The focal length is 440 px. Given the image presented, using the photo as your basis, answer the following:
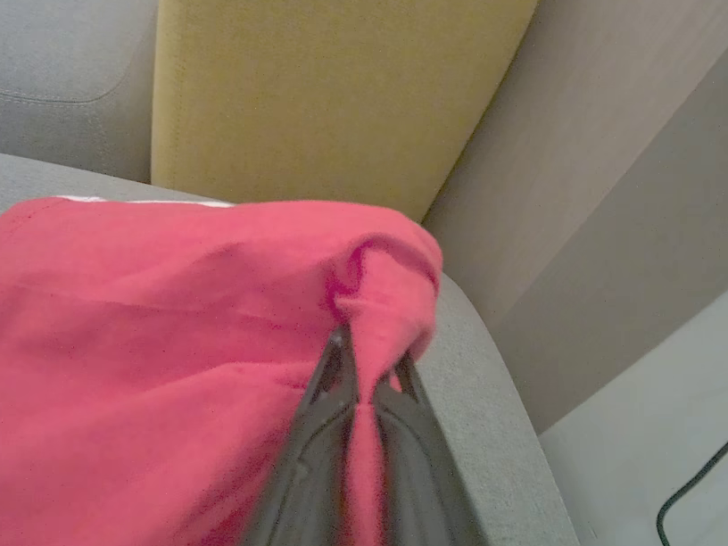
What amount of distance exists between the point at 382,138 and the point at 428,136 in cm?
4.6

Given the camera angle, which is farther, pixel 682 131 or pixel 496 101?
pixel 496 101

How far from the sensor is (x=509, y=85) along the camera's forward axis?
16.85 inches

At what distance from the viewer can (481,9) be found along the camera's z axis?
1.186 ft

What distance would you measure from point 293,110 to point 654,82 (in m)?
0.27

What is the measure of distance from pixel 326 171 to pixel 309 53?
107mm

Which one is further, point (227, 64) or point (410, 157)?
point (410, 157)

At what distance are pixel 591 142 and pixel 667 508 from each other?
1.291 ft

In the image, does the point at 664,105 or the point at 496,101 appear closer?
the point at 664,105

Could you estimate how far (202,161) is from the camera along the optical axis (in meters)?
0.41

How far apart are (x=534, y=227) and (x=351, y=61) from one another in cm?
20.3

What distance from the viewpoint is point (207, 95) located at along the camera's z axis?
0.37 meters

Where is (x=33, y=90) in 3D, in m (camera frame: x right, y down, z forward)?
(-0.308, -0.171, 0.410)

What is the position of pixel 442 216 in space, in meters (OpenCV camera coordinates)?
(0.089, -0.063, 0.501)

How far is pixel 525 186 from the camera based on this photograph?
39.3 cm

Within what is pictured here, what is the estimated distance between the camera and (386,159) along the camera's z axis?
43.7cm

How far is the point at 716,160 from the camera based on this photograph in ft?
1.03

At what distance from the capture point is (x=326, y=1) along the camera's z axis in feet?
1.09

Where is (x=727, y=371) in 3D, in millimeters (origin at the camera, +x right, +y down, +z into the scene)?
(355, 96, 418)

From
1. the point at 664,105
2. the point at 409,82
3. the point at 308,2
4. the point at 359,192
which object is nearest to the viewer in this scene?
the point at 664,105

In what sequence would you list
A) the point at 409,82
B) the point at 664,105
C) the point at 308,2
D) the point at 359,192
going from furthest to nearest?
1. the point at 359,192
2. the point at 409,82
3. the point at 308,2
4. the point at 664,105

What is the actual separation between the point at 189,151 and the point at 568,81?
13.01 inches

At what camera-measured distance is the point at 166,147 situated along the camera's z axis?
16.28 inches
